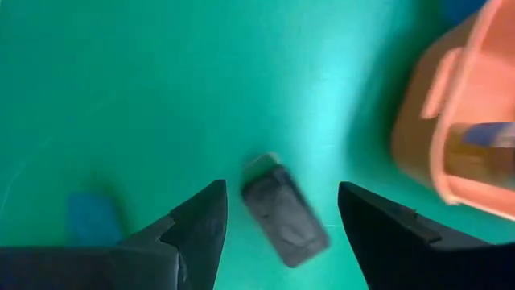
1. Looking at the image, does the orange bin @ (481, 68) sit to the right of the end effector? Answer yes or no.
yes
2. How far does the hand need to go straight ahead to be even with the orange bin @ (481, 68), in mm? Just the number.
141
